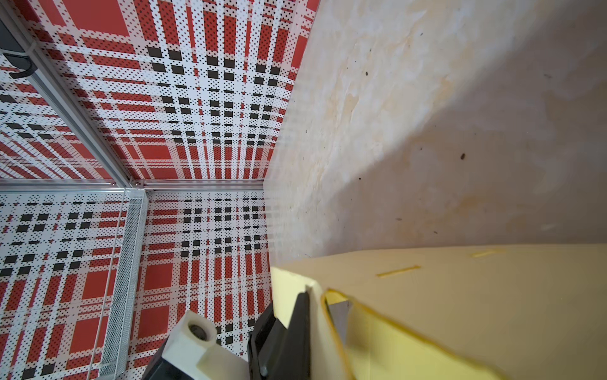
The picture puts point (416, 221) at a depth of 7in.
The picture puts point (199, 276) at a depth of 27in.
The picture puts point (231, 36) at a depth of 16in.
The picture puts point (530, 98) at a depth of 4in.
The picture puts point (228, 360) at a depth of 7in.
